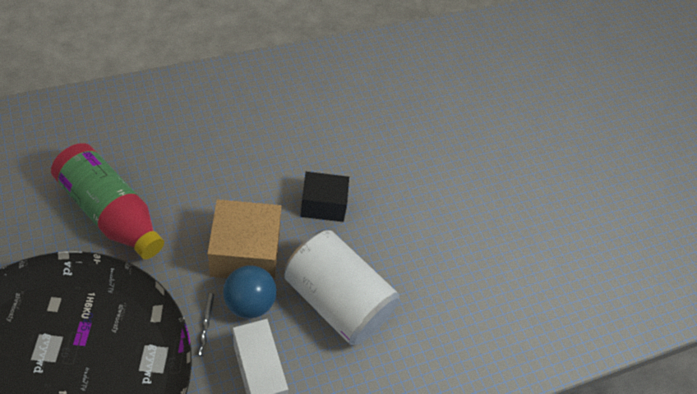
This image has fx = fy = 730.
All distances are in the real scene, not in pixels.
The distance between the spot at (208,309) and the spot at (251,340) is 8.2cm.
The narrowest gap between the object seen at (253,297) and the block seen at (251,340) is 1.6cm.
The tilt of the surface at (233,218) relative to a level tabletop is 0 degrees.
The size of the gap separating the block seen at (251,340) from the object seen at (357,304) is 5.1cm.
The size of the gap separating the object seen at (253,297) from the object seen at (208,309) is 1.8cm.
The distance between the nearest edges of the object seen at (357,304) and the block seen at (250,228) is 1.1cm.
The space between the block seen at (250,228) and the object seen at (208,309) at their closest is 2.3cm.
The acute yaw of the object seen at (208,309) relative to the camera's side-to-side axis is 87 degrees.
